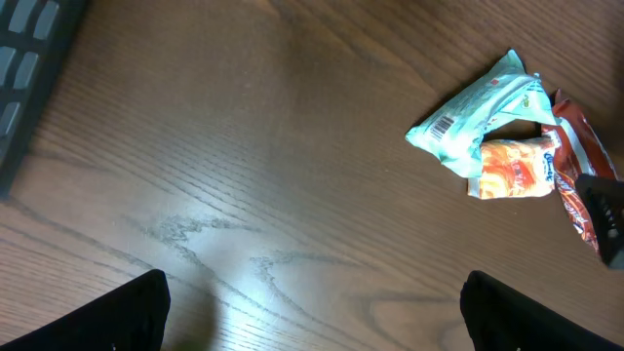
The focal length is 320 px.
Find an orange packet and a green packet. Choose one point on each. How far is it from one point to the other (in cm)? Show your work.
Orange packet: at (519, 172), depth ≈ 29.0 cm
Green packet: at (505, 97), depth ≈ 26.1 cm
Difference in the image plane ≈ 6.8 cm
Depth difference = 29.0 - 26.1 = 2.9 cm
Distance = sqrt(difference in the image plane^2 + depth difference^2) = sqrt(6.8^2 + 2.9^2) = 7.4 cm
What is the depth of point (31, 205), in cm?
27.3
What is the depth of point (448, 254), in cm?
33.1
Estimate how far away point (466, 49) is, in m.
0.295
